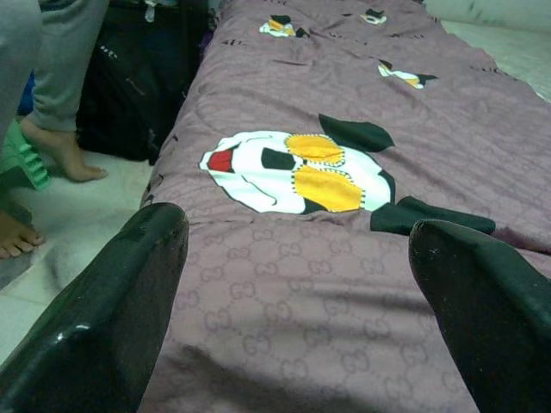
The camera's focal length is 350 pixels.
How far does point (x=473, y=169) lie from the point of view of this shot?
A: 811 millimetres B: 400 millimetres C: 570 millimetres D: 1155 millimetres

B: 400 millimetres

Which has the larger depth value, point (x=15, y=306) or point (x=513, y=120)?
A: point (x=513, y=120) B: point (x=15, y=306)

B: point (x=15, y=306)

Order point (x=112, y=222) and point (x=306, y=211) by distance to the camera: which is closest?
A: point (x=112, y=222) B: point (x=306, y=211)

B: point (x=306, y=211)

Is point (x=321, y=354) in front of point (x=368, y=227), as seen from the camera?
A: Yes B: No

A: Yes

